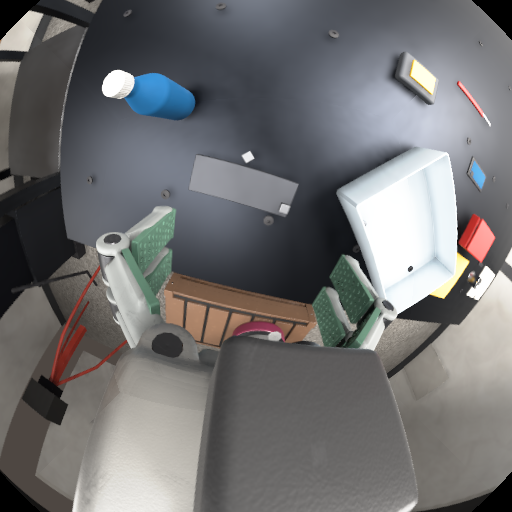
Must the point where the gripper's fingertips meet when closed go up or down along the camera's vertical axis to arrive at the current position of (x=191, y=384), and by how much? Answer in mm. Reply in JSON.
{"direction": "down", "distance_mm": 23}

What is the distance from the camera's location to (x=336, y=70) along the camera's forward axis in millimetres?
261

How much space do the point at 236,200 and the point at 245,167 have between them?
73mm

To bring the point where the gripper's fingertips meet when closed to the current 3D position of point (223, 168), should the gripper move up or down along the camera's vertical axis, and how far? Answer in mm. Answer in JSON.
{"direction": "up", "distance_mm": 180}

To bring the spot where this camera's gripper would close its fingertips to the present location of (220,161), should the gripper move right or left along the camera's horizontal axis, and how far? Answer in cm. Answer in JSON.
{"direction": "left", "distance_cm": 6.9}

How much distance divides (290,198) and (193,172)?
0.687ft

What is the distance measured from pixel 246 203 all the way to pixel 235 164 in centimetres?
8.6

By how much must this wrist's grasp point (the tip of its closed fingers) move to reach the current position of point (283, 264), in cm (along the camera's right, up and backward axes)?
(7.2, -1.7, -37.3)

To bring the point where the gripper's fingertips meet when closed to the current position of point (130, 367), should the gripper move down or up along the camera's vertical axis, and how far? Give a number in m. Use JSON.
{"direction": "down", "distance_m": 0.020}

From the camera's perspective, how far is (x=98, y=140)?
32.7 cm

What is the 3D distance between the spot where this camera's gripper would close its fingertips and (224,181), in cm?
30.4

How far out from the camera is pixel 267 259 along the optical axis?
502 mm

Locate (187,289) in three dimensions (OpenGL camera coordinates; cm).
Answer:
(-21.0, -10.3, -58.9)

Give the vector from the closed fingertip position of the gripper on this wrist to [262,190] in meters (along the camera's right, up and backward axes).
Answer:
(0.015, 0.139, -0.263)

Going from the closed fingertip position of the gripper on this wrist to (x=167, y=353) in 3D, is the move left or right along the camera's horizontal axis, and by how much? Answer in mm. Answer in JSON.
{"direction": "left", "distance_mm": 20}

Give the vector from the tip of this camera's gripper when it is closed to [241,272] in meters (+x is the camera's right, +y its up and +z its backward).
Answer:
(-0.036, -0.038, -0.388)

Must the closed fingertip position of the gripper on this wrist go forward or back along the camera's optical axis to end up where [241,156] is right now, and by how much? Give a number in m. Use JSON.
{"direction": "forward", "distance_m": 0.237}

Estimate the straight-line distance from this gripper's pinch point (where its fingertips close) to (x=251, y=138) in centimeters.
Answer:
32.1

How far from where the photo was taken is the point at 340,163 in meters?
0.372

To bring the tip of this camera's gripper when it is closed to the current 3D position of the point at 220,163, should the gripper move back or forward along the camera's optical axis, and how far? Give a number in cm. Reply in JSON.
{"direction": "forward", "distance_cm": 23.3}
